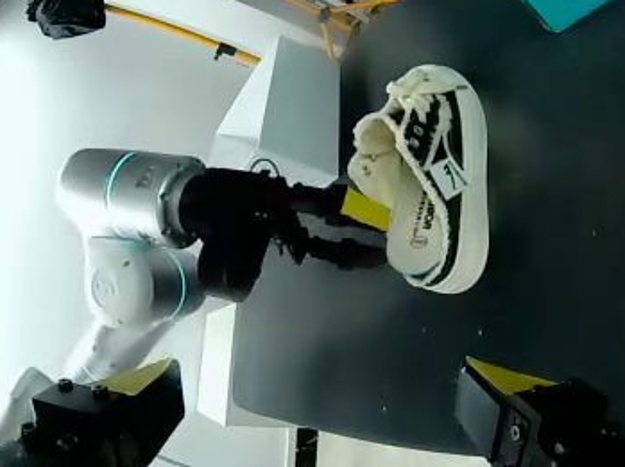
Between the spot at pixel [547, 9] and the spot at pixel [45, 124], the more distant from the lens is the spot at pixel [45, 124].
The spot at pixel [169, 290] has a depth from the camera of 0.40 metres.
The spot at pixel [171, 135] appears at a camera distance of 1.75 metres.
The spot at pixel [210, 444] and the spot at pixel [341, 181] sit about 1.46 metres from each other.
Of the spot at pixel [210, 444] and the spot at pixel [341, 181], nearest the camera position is the spot at pixel [341, 181].
